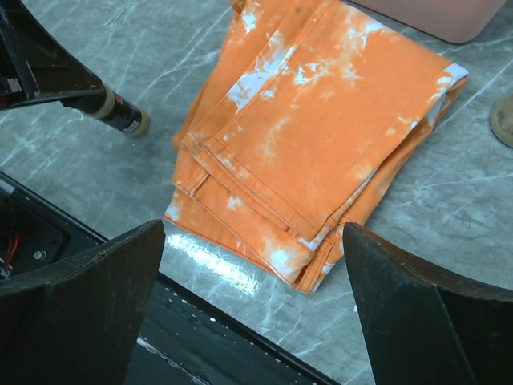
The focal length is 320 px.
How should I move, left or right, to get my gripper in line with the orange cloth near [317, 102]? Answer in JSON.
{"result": "right"}
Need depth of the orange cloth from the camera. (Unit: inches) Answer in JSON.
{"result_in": 12.9}
